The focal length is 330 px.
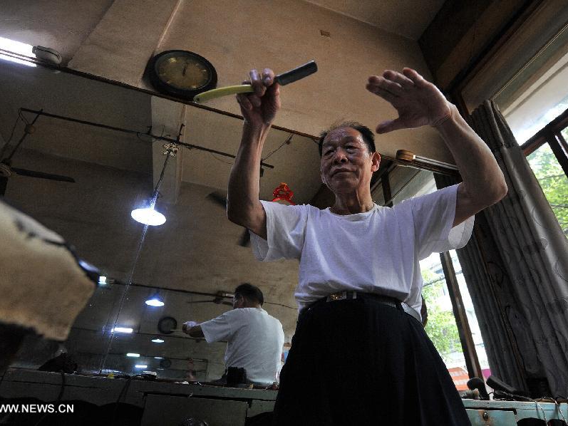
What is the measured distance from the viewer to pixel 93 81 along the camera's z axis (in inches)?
78.6

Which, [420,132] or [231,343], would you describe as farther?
[420,132]

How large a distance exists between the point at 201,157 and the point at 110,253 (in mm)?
875

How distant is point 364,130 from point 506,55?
2.25 m

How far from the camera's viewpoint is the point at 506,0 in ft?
8.38

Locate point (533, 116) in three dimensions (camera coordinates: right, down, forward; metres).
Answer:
(1.94, -0.75, 2.56)

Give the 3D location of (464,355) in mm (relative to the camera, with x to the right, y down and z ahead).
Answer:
(1302, 1026, 2373)

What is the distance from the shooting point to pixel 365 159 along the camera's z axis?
1.04 m

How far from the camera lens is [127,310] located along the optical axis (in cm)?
201

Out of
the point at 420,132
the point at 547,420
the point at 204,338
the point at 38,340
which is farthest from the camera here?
the point at 420,132

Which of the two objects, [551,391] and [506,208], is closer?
[551,391]

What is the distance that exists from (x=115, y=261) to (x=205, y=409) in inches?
45.7

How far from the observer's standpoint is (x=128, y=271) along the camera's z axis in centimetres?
205

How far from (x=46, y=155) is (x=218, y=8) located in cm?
166

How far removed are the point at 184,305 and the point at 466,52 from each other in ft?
10.2

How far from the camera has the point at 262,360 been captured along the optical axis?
84.4 inches

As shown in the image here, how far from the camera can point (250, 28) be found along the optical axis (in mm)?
2633

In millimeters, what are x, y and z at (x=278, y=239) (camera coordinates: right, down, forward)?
(-15, 73, 905)

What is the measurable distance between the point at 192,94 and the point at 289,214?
153cm

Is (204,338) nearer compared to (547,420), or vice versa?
(547,420)

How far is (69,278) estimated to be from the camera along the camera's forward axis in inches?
8.0

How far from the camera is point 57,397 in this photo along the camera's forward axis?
115 centimetres

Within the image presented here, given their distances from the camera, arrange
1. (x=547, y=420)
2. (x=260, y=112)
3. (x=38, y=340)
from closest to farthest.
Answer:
(x=38, y=340), (x=260, y=112), (x=547, y=420)
